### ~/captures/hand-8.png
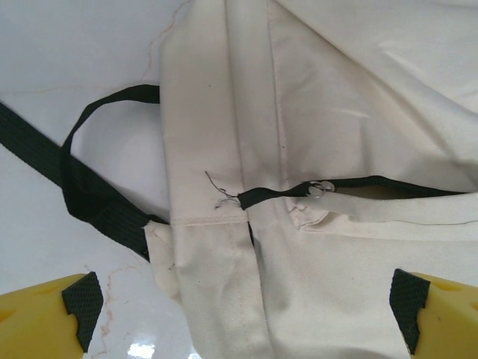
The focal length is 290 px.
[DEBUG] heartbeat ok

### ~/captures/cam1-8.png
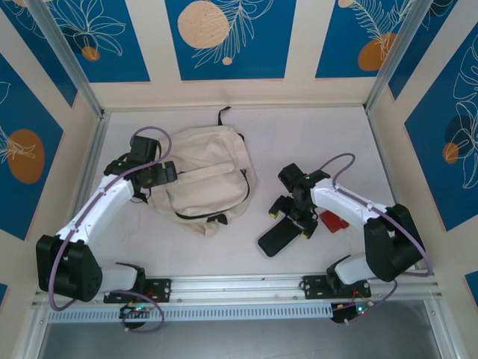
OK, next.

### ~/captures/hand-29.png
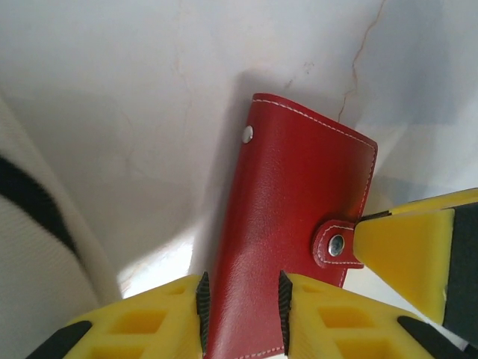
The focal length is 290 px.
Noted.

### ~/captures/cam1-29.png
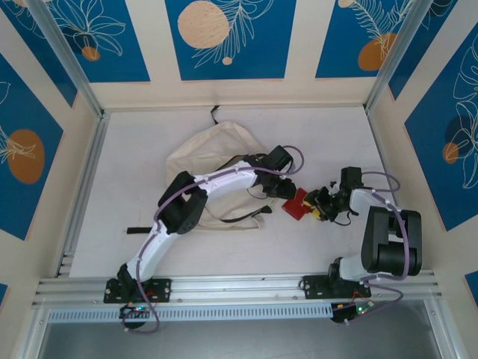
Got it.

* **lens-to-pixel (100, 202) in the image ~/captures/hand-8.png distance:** 21.6 cm.
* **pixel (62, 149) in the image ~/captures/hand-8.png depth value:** 20.8 cm.
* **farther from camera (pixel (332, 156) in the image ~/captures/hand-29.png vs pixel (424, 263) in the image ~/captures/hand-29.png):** Pixel (332, 156) in the image ~/captures/hand-29.png.
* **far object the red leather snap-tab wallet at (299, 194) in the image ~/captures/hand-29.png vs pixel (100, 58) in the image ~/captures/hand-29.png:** The red leather snap-tab wallet at (299, 194) in the image ~/captures/hand-29.png.
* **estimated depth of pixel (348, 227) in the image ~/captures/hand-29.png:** 13.4 cm.
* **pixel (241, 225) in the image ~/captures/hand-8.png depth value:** 20.5 cm.
